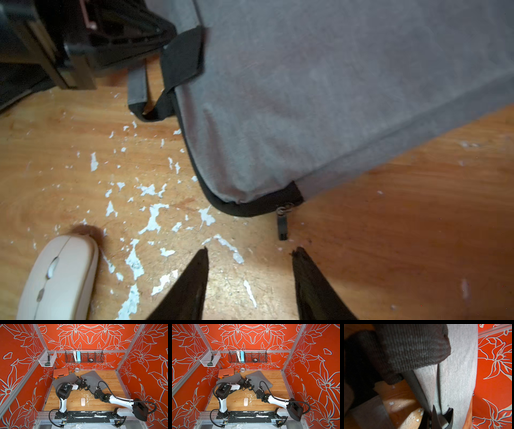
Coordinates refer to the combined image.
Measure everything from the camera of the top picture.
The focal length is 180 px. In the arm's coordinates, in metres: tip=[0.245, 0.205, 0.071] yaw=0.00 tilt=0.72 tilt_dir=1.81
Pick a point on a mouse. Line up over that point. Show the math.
Mouse: pixel (58, 277)
Going straight down, the gripper lands at: (268, 240)
Offset right in the picture ≈ -0.177 m
Offset up in the picture ≈ -0.033 m
Picture right, in the arm's axes = (cos(yaw), sin(yaw)) = (cos(0.00), sin(0.00)) = (1.000, 0.000)
Picture up, in the arm's axes = (-sin(yaw), cos(yaw)) = (0.000, 1.000)
Move = offset right × picture right + offset up × picture up = -0.177 × (1.000, 0.000) + (-0.033) × (0.000, 1.000) = (-0.177, -0.033) m
Goal = tip + move = (0.245, 0.205) + (-0.177, -0.033) = (0.068, 0.172) m
Length of the move = √((-0.177)² + (-0.033)²) = 0.180 m
Lined up already (within 0.02 m)? 0.180 ≥ 0.02, so no
